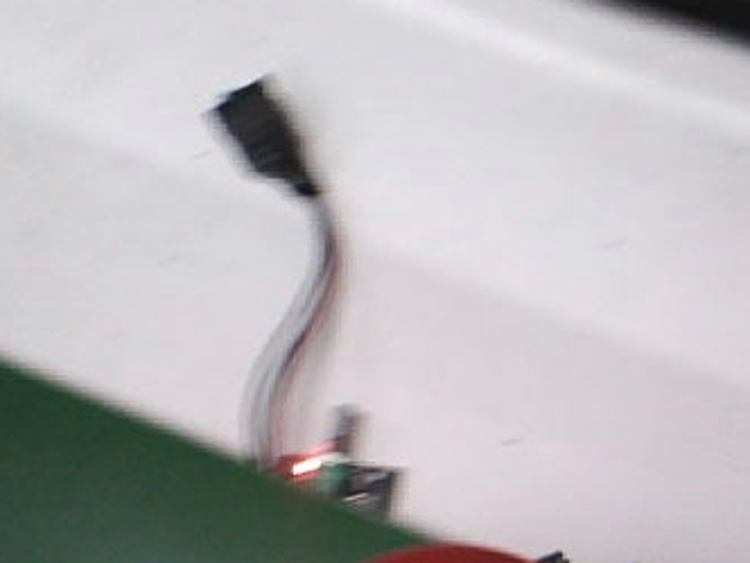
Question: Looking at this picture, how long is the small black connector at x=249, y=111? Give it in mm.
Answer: 39 mm

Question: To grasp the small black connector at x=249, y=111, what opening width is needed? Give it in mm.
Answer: 17 mm

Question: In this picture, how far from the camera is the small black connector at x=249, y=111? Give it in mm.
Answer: 345 mm

